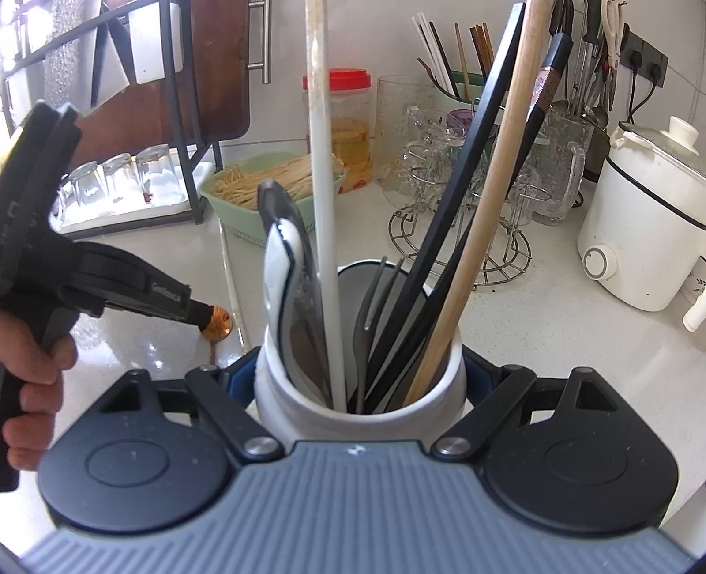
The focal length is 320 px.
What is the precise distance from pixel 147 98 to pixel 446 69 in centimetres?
42.5

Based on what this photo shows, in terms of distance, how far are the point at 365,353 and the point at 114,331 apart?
0.283 metres

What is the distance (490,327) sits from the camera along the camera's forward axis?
27.8 centimetres

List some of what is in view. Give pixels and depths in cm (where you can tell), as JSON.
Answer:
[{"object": "white ceramic utensil crock", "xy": [309, 411], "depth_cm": 8.3}, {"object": "white cooker", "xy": [640, 239]}, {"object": "wooden handle", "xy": [494, 177]}, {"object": "ladle", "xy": [283, 247], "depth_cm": 7.7}, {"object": "white stick", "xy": [320, 177]}, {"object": "dark fork", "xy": [362, 344], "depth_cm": 10.8}]

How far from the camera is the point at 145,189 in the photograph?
1.297 ft

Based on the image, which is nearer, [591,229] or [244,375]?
[244,375]

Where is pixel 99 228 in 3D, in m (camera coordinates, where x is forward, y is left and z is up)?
(0.367, 0.376, 0.063)

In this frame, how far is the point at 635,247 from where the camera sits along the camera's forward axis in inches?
10.19

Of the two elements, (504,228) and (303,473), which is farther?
(504,228)

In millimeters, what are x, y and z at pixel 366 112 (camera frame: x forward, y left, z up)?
(416, -13, 221)

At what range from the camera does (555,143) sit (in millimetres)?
326

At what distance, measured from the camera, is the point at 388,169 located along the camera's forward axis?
1.524 ft

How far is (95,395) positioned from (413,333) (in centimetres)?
27.5

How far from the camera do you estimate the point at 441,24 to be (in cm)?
39.5

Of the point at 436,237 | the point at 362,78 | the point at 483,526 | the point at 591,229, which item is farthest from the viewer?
the point at 362,78

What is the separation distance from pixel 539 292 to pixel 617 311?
11.1 centimetres

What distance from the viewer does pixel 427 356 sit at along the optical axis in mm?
100

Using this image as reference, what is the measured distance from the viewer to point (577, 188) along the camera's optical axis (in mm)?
335
